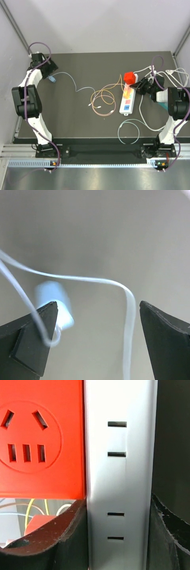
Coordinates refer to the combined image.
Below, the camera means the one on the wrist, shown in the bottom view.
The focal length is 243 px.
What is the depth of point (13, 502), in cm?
82.6
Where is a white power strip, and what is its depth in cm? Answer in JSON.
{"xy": [119, 468], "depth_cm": 10.7}
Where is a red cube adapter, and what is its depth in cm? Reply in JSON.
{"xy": [20, 431], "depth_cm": 10.4}
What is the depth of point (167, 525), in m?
0.096
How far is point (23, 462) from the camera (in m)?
0.108
